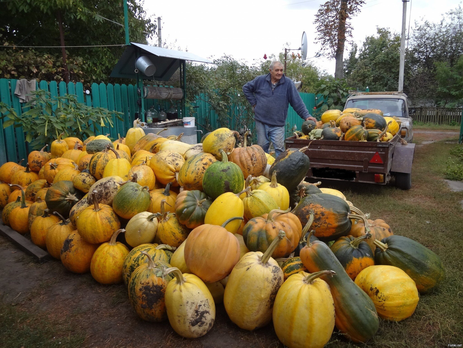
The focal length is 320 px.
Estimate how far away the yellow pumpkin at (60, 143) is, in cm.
466.4
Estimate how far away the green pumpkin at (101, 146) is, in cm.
408.6
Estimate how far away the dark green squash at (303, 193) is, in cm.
332.4
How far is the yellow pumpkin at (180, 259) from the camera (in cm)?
246.7
